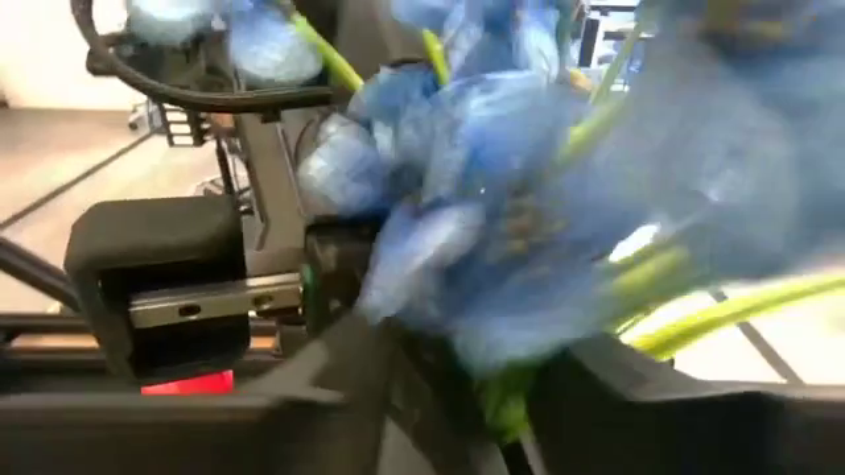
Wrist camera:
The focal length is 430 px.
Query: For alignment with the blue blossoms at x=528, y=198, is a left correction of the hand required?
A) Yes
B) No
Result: B
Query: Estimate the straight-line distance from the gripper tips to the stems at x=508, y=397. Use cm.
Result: 2.5 cm
